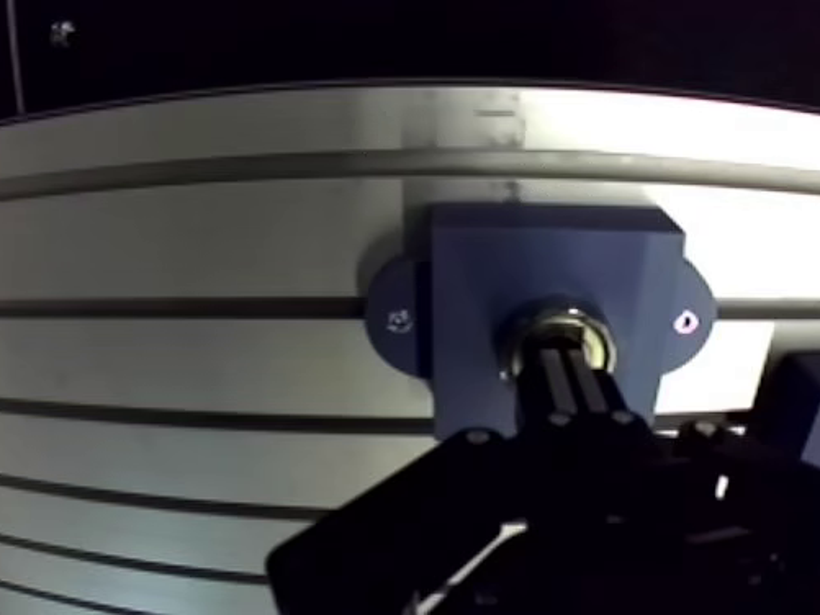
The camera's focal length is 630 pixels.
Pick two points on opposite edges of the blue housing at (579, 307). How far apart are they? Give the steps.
Physical size ≈ 11.5 cm
Edge pixels: (366, 328), (710, 295)
Size in the image = sqrt((710 - 366)^2 + (328 - 295)^2) = 346 px
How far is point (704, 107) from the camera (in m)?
0.18
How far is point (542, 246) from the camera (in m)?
0.18
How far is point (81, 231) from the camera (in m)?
0.20
